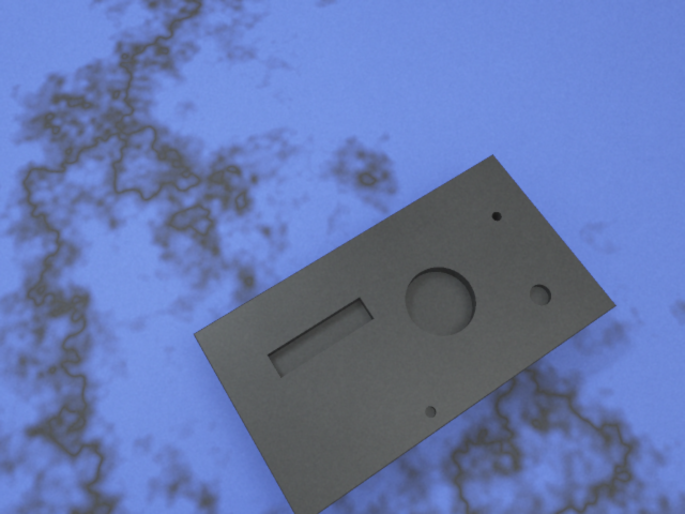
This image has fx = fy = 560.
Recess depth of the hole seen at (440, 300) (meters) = 0.007
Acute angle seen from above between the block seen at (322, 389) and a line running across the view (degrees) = 33
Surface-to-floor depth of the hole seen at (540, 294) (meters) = 0.004
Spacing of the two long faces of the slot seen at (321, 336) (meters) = 0.011
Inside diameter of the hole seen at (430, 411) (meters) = 0.004
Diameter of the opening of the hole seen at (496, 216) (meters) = 0.004
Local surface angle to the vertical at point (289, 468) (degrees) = 90
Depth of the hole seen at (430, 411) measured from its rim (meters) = 0.003
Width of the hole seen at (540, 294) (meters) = 0.009
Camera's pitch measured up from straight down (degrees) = 19
